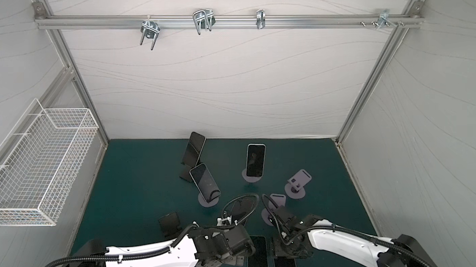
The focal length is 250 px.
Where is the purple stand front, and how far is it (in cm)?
(295, 188), 99.6 cm
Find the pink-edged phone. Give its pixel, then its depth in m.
(236, 208), 0.990 m
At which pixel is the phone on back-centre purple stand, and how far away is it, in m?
(200, 174), 0.949 m
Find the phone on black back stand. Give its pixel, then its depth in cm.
(188, 159), 106.0 cm
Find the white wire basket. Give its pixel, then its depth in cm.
(36, 155), 74.3 cm
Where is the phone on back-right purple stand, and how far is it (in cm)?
(255, 161), 102.4 cm
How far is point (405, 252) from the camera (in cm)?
44.2
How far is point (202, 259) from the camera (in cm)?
51.6
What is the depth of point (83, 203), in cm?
106.4
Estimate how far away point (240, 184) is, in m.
1.11
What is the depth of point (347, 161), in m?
1.23
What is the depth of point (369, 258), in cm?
48.8
